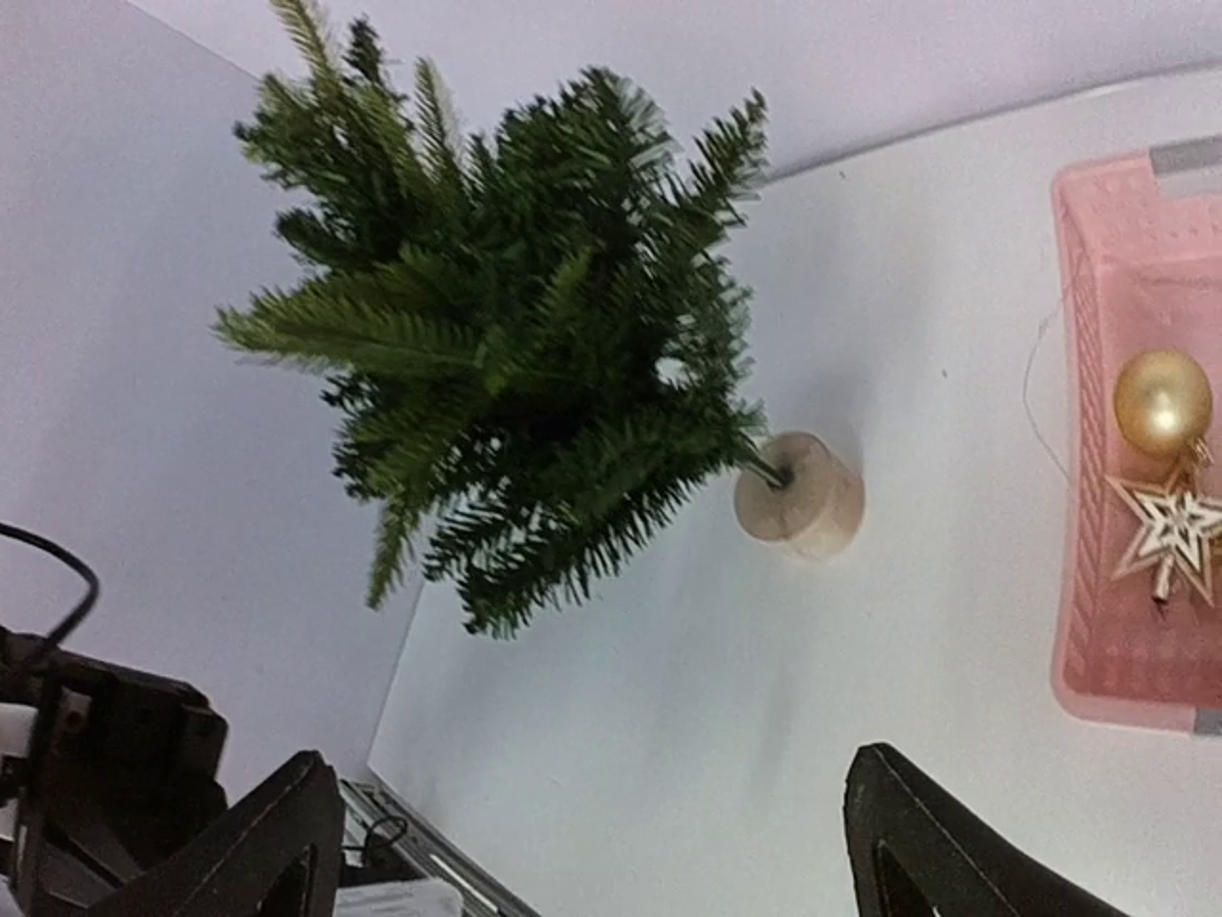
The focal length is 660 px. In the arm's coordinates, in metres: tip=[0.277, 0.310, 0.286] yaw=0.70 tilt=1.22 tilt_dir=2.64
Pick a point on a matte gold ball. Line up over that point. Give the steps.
Matte gold ball: at (1165, 400)
Where the gripper would land: (1002, 782)
Error right in the picture ≈ 0.147 m
Error up in the picture ≈ 0.145 m
Picture right, in the arm's axes = (cos(yaw), sin(yaw)) = (cos(0.70), sin(0.70)) = (0.765, 0.644)
Picture up, in the arm's axes = (-sin(yaw), cos(yaw)) = (-0.644, 0.765)
Move = error right × picture right + error up × picture up = 0.147 × (0.765, 0.644) + 0.145 × (-0.644, 0.765) = (0.019, 0.206) m
Target = tip + move = (0.277, 0.310) + (0.019, 0.206) = (0.296, 0.516) m
Distance to move = √(0.019² + 0.206²) = 0.207 m
Lined up before the move (within 0.02 m)? 0.207 ≥ 0.02, so no
